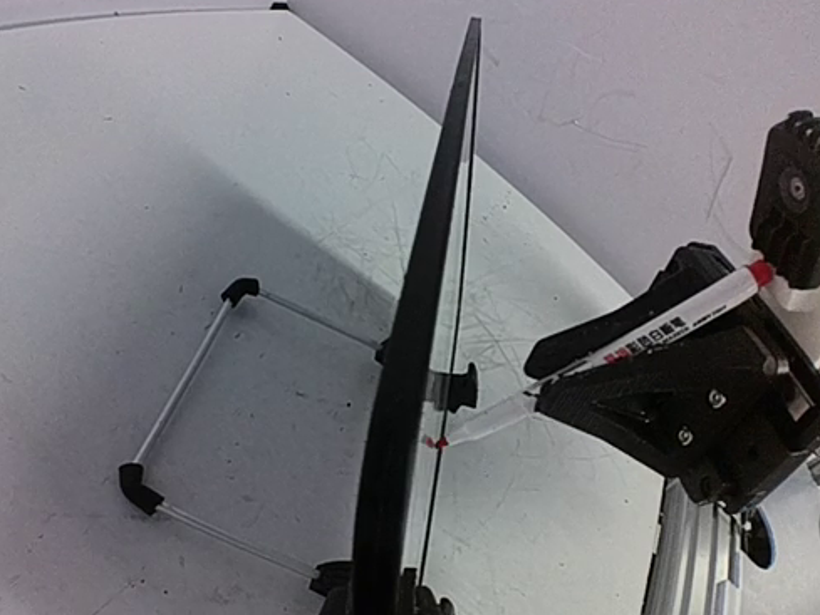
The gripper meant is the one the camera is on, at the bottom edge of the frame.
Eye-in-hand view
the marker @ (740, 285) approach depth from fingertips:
8.9 centimeters
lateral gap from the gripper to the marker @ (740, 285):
Right by 11.6 centimeters
